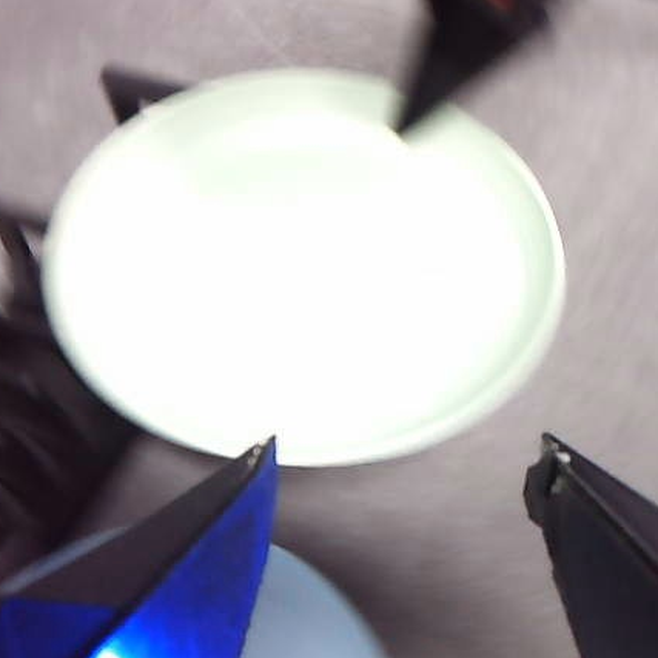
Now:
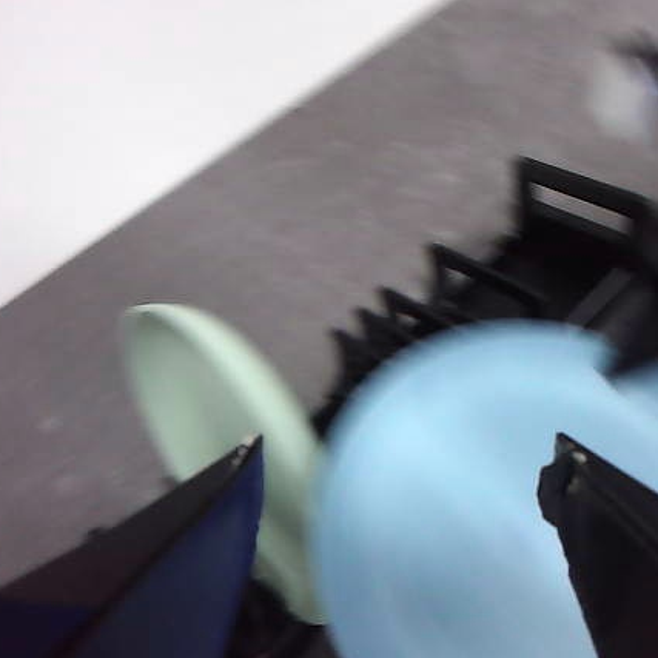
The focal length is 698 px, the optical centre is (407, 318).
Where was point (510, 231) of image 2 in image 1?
hidden
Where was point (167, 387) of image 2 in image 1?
out of view
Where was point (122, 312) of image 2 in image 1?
out of view
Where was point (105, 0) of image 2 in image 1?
out of view
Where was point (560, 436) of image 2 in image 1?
on the gripper
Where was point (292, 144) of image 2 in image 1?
out of view
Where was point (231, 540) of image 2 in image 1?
on the gripper
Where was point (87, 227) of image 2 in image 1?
out of view
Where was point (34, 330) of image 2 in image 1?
out of view
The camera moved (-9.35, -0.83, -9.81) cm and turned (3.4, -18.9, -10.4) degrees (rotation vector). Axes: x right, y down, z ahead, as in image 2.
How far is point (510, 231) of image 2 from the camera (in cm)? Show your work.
Match in image 1: hidden, so can't triangulate
Estimated depth ≈ 61.1 cm
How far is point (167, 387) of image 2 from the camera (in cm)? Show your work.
Match in image 1: out of view, so can't triangulate
Estimated depth ≈ 45.0 cm
